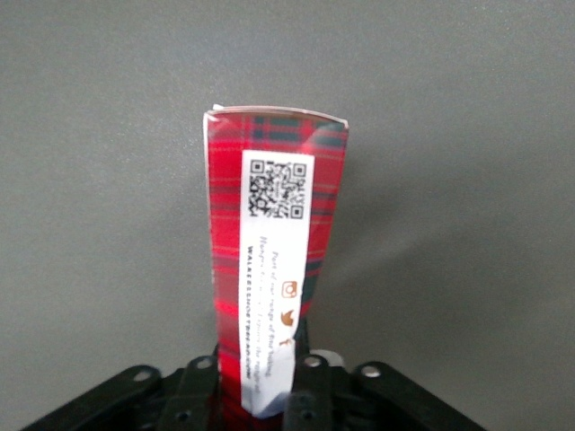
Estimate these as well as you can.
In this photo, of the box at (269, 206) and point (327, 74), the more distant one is point (327, 74).
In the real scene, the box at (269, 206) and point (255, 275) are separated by 0.02 m, point to point.
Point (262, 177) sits 0.10 m from the camera.
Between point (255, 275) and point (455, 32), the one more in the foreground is point (255, 275).
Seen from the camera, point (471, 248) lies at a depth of 0.20 m.
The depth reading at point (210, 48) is 0.18 m.
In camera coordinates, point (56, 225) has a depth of 0.20 m.
